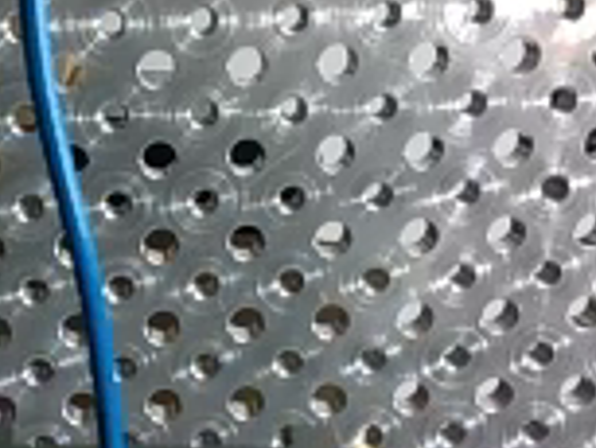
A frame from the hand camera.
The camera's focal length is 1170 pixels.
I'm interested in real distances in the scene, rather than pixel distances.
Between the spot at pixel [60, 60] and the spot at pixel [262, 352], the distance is 83 mm.
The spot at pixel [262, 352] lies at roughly 280 mm from the camera.
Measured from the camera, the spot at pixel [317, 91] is 268 mm away.
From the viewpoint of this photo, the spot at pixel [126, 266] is 270 mm away.
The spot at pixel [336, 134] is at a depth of 271 mm.
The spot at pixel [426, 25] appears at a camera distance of 268 mm.
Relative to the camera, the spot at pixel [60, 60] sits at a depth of 257 mm.
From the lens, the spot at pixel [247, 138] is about 267 mm away.
